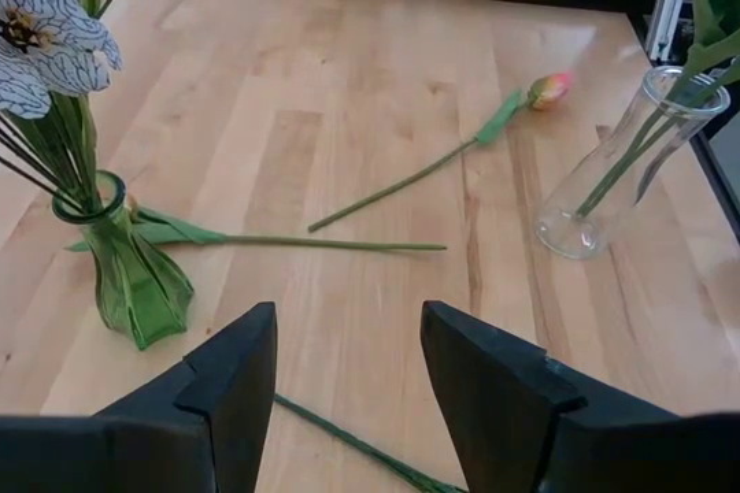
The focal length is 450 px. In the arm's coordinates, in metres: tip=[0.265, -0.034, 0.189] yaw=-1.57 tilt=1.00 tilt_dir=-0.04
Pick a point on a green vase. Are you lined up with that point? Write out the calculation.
Green vase: at (133, 280)
Going straight down, the gripper lands at: (305, 482)
Gap right in the image ≈ -0.109 m
Gap up in the image ≈ 0.100 m
Image right, in the arm's axes = (cos(yaw), sin(yaw)) = (cos(-1.57), sin(-1.57)) = (0.001, -1.000)
Image up, in the arm's axes = (-sin(yaw), cos(yaw)) = (1.000, 0.001)
Move = gap right × image right + gap up × image up = -0.109 × (0.001, -1.000) + 0.100 × (1.000, 0.001) = (0.100, 0.109) m
New position = tip + move = (0.265, -0.034) + (0.100, 0.109) = (0.365, 0.075) m
Length of the move = √(0.100² + 0.109²) = 0.148 m
Lined up (within 0.02 m)? 0.148 ≥ 0.02, so no
